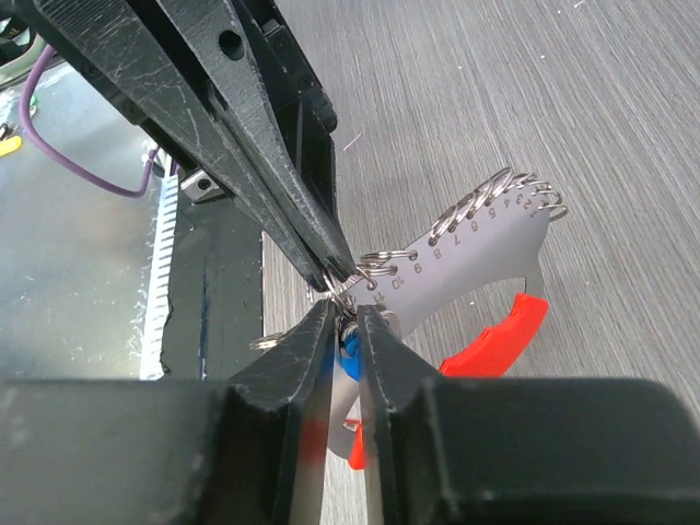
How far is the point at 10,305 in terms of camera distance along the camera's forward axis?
0.480 meters

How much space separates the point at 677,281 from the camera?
27.1 centimetres

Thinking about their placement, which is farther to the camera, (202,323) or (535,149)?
(202,323)

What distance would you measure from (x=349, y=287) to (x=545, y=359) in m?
0.192

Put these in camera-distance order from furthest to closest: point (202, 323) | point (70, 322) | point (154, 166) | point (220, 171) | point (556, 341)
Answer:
1. point (154, 166)
2. point (70, 322)
3. point (202, 323)
4. point (556, 341)
5. point (220, 171)

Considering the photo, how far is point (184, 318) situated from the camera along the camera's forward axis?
0.391 metres

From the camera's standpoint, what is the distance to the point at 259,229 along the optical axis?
407 millimetres

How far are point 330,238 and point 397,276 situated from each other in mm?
33

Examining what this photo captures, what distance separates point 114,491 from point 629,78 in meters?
0.427

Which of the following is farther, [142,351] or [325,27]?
[325,27]

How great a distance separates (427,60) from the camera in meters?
0.424

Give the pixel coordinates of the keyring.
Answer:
(470, 257)

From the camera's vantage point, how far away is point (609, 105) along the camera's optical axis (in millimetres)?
338

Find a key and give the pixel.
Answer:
[350, 352]

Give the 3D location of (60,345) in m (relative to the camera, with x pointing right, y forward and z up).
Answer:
(-0.295, 0.430, -0.084)

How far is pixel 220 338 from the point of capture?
0.371 m

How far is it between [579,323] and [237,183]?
244mm

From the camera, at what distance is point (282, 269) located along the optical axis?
379mm

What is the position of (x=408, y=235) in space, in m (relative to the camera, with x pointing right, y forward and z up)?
(0.046, 0.350, 0.021)
